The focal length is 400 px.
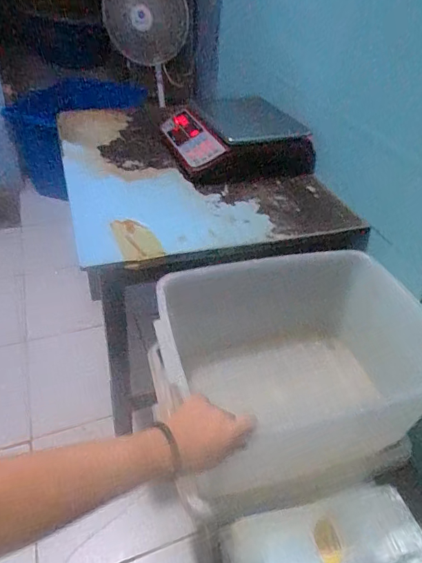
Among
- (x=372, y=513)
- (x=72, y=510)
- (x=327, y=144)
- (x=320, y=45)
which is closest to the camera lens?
(x=72, y=510)

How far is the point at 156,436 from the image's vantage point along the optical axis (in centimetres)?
45.6

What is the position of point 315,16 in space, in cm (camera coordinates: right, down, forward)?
(21.0, -53.2, 78.5)

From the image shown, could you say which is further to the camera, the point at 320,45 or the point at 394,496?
the point at 320,45

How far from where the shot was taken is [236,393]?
847 millimetres

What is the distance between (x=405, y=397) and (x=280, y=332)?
26.6 cm

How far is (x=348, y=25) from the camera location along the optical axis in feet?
2.64

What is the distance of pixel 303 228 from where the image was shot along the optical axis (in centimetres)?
82.7

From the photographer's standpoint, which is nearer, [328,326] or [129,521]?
[328,326]

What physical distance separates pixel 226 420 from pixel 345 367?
42.4 centimetres

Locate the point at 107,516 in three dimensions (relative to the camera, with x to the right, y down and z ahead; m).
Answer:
(-0.264, 0.602, 1.075)

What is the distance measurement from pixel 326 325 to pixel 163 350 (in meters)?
0.36

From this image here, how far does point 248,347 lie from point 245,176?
0.41 metres

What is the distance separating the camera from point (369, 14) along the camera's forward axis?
77.4 cm

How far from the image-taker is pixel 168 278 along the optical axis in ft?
2.31

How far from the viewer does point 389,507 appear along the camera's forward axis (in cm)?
67.6

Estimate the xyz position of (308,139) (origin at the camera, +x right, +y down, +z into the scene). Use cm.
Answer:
(24.1, -35.0, 97.7)

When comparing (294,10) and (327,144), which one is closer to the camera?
(294,10)

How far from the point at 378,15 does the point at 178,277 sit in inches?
25.70

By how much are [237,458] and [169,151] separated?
744 millimetres

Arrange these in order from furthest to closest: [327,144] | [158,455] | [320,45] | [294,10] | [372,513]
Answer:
1. [327,144]
2. [320,45]
3. [294,10]
4. [372,513]
5. [158,455]

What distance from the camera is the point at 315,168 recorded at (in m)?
1.01

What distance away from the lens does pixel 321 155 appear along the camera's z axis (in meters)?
0.99
